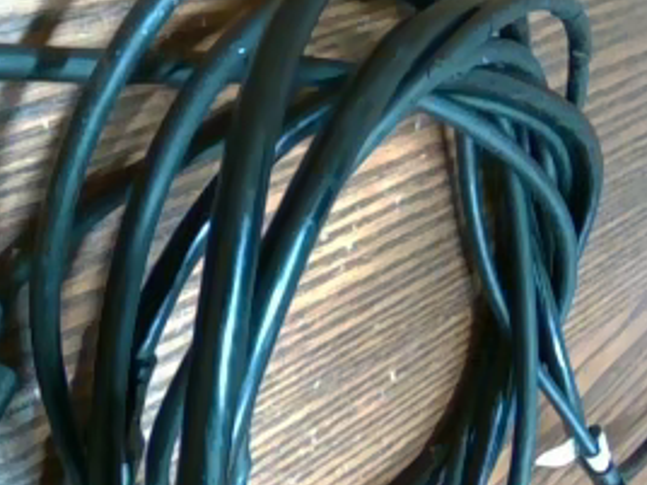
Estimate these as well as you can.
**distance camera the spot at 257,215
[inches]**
Its depth is about 3.4 inches.

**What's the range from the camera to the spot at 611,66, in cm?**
The camera is 18.7 centimeters from the spot at 611,66.

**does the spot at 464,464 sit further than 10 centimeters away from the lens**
yep

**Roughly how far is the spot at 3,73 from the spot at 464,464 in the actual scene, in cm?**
Just about 13.0 centimeters.

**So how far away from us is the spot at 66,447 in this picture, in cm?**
I'd estimate 10.1 centimeters.

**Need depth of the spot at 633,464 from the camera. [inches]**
10.5 inches from the camera.

